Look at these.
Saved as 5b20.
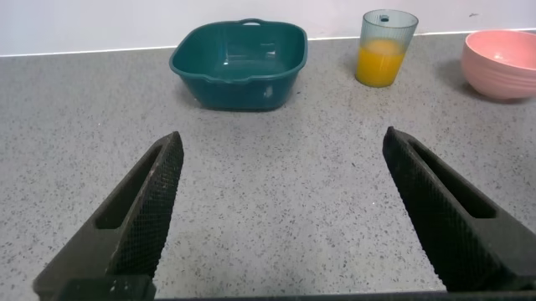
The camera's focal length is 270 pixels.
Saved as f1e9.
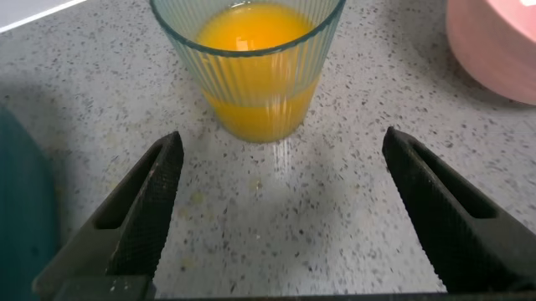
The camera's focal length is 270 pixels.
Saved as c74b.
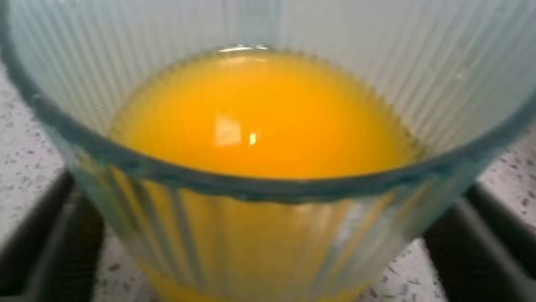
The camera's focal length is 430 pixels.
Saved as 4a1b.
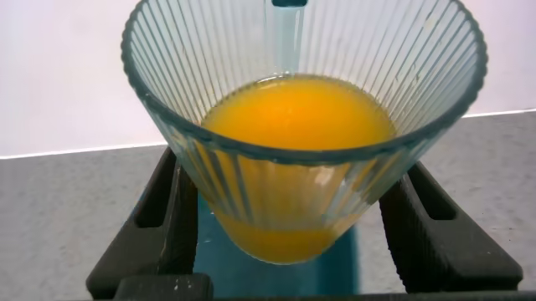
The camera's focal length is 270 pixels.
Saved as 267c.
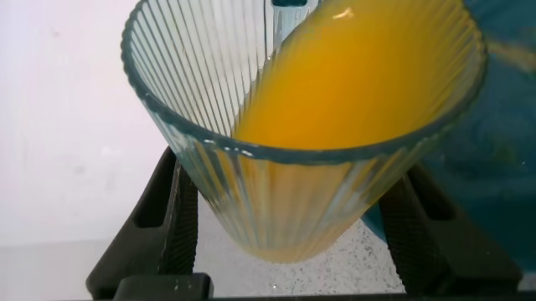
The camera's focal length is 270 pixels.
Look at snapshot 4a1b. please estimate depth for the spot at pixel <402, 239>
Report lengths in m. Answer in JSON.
{"value_m": 0.088}
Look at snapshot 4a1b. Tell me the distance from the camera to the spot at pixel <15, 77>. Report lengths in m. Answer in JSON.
{"value_m": 0.346}
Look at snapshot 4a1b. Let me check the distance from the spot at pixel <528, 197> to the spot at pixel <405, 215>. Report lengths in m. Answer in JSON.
{"value_m": 0.359}
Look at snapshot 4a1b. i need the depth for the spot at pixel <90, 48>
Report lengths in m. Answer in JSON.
{"value_m": 0.317}
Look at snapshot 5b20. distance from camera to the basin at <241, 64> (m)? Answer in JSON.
{"value_m": 0.545}
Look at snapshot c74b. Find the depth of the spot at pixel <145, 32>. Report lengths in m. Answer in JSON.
{"value_m": 0.105}
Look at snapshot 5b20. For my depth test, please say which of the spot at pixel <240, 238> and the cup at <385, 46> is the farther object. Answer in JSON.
{"value": "cup at <385, 46>"}
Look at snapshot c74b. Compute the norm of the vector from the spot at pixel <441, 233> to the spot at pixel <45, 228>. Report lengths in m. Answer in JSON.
{"value_m": 0.085}
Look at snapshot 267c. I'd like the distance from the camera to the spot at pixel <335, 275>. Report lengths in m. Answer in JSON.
{"value_m": 0.298}
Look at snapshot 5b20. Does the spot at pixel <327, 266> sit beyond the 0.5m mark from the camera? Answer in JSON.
{"value": false}
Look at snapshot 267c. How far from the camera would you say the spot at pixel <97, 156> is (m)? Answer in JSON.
{"value_m": 0.547}
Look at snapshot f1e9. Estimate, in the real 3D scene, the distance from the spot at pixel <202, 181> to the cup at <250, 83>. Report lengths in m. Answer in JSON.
{"value_m": 0.097}
